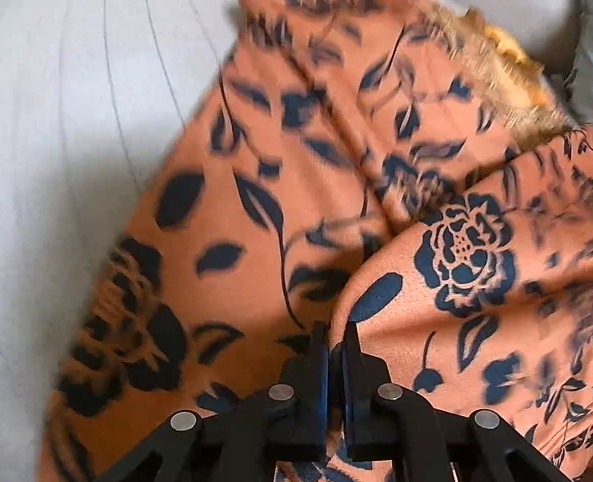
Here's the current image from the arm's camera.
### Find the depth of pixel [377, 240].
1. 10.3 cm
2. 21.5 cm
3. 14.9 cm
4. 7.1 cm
3.

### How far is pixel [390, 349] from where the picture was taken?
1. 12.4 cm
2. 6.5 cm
1.

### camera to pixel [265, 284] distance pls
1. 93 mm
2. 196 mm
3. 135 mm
3.

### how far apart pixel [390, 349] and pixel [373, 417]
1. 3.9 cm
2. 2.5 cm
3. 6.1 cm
3.

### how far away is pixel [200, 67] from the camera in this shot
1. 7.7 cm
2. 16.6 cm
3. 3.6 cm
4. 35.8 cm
2.

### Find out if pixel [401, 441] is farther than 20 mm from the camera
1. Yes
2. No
1.

